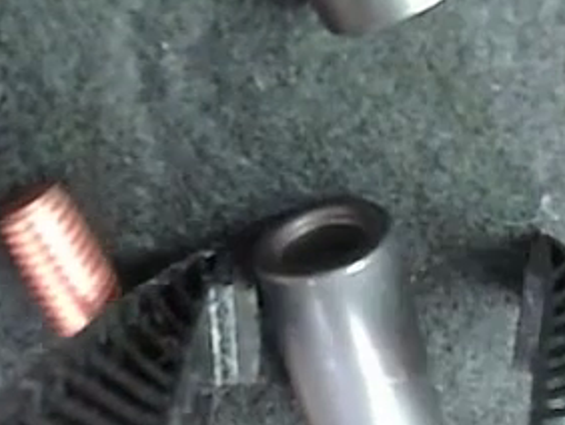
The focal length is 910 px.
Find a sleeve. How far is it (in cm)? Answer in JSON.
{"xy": [349, 347], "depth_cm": 12.5}
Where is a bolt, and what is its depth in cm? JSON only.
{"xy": [53, 255], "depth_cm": 11.8}
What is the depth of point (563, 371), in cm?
10.3
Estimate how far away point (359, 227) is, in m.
0.128
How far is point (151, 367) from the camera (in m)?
0.101
